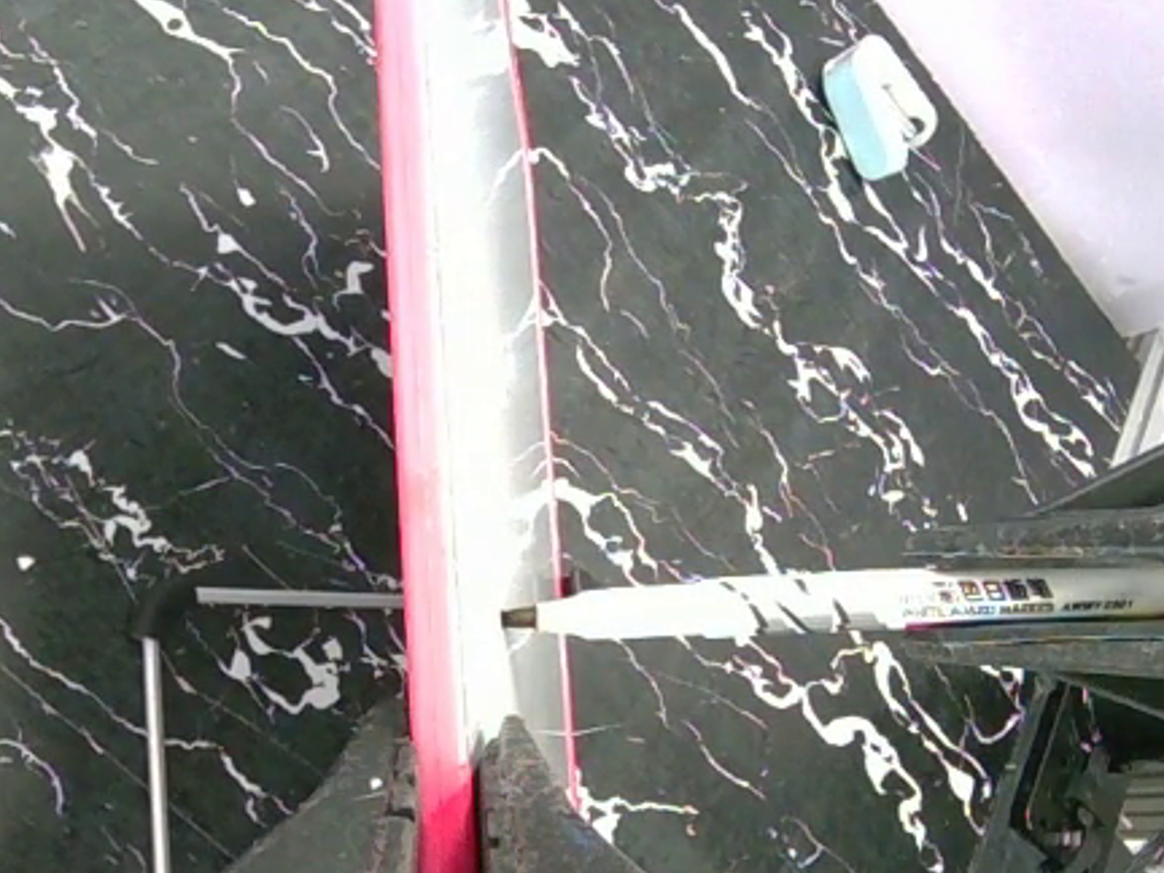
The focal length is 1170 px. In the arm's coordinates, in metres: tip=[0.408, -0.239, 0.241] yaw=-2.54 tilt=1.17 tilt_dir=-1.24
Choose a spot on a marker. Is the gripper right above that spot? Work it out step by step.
Marker: pixel (866, 596)
Where the gripper would land: (28, 792)
Offset right in the image ≈ 0.081 m
Offset up in the image ≈ 0.027 m
Image right, in the arm's axes = (cos(yaw), sin(yaw)) = (cos(-2.54), sin(-2.54)) = (-0.824, -0.566)
Image up, in the arm's axes = (-sin(yaw), cos(yaw)) = (0.566, -0.824)
Move = offset right · image right + offset up · image up = 0.081 · (-0.824, -0.566) + 0.027 · (0.566, -0.824) = (-0.051, -0.068) m
Goal = tip + move = (0.408, -0.239) + (-0.051, -0.068) = (0.357, -0.307) m
Length of the move = √((-0.051)² + (-0.068)²) = 0.085 m
Lined up (within 0.02 m)? 0.085 ≥ 0.02, so no
